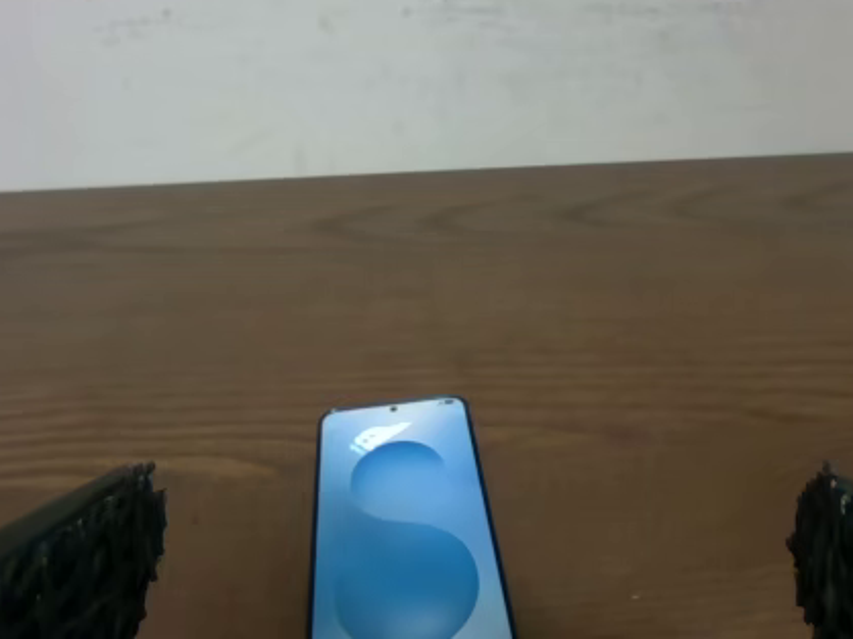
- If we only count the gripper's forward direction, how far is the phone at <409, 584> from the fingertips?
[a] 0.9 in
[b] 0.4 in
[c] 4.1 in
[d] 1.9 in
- c
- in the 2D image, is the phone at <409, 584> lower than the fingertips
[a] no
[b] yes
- b
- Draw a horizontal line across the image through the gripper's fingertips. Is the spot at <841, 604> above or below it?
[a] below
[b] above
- a
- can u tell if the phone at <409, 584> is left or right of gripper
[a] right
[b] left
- b
